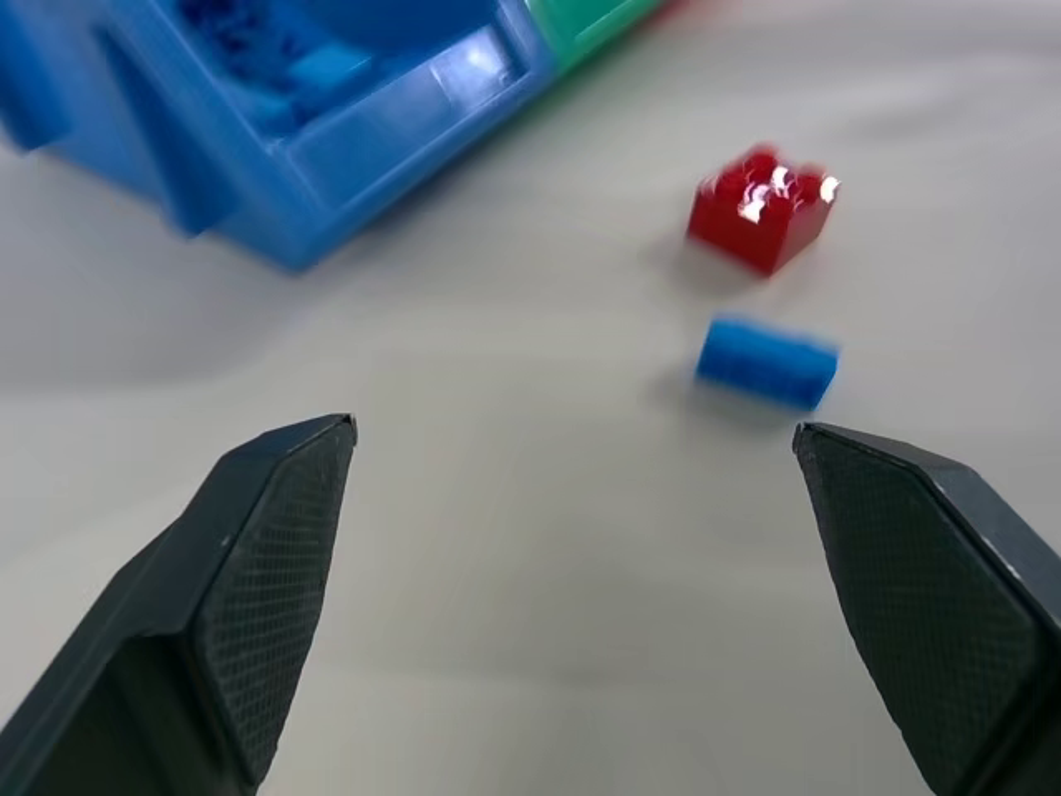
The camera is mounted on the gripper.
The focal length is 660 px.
### Tell me the width of the blue block @ (760, 360) in the real world. Answer in metres.
0.016 m.

### Tell me the width of the red block @ (765, 208) in the real world. Answer in metres.
0.039 m.

### Is the blue block @ (760, 360) farther from the camera than the red block @ (765, 208), or is it the other way around?
The red block.

### From the image, estimate how long the blue block @ (760, 360) really is. Answer in metres.
0.031 m.

